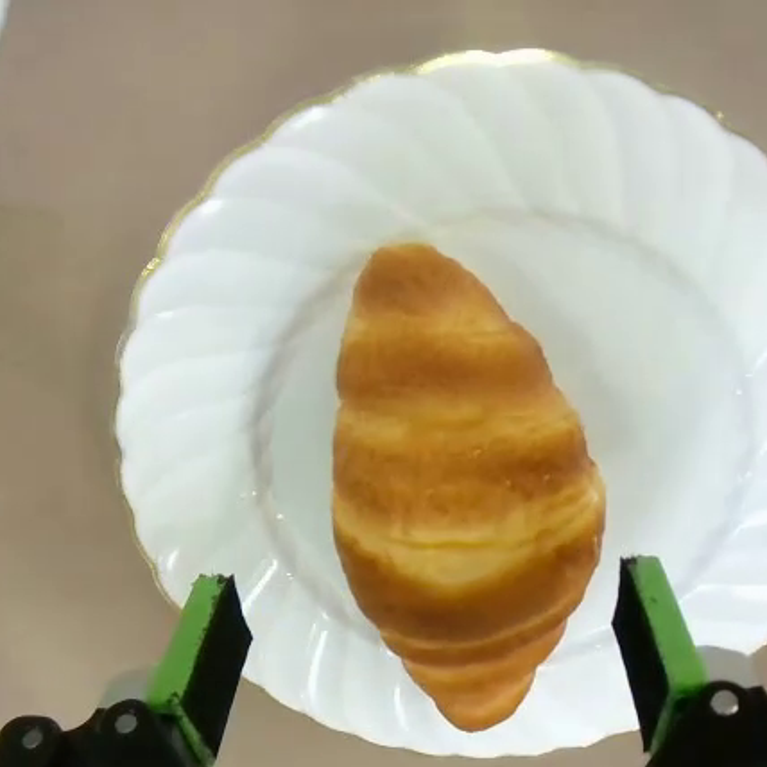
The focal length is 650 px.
Could you tell me whether the bread would fit into a gap 9 centimetres wide? (Y/N)
Y

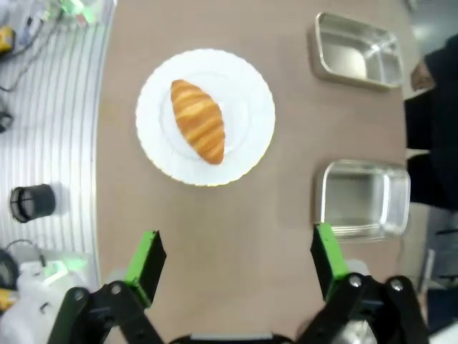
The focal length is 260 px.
Could you tell me whether the croissant would fit into a gap 5.4 centimetres wide? (Y/N)
N

